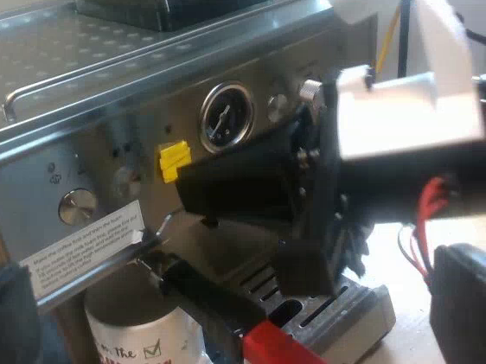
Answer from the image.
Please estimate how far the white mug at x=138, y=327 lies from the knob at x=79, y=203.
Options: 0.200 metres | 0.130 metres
0.130 metres
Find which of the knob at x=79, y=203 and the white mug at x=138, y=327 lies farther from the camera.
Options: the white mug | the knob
the white mug
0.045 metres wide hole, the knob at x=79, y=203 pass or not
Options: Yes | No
Yes
